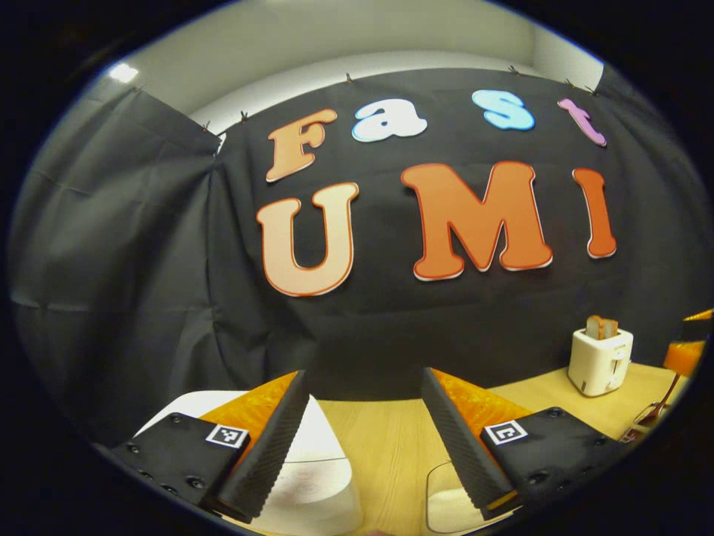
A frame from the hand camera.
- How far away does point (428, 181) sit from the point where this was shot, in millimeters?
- 523 millimeters.
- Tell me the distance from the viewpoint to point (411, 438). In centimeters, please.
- 41.8 centimeters.
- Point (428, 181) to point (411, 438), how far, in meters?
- 0.707 meters.
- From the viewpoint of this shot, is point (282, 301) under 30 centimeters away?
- No.
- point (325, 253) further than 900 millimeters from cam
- No.
